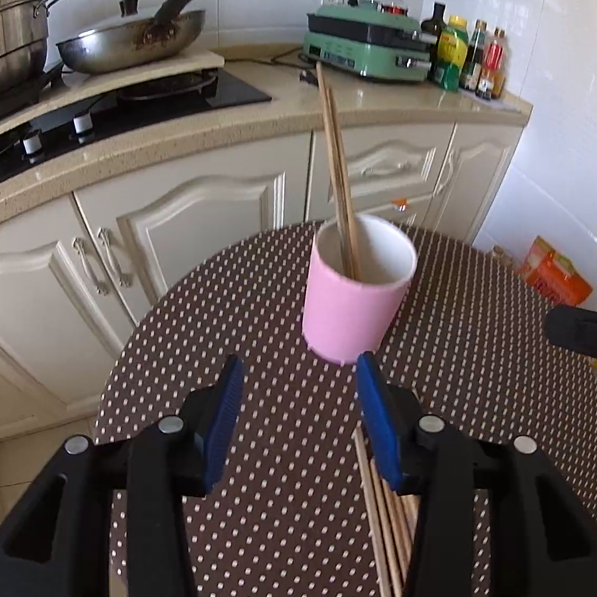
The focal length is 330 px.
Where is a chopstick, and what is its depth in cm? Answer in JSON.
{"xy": [346, 225], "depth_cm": 25.6}
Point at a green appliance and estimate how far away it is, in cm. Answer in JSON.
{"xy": [367, 41], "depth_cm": 58.3}
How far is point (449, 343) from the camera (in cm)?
31.1
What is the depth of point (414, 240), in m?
0.414
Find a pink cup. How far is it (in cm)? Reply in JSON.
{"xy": [349, 316], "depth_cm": 23.9}
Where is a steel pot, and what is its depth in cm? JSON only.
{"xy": [132, 39], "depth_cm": 37.5}
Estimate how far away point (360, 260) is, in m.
0.273
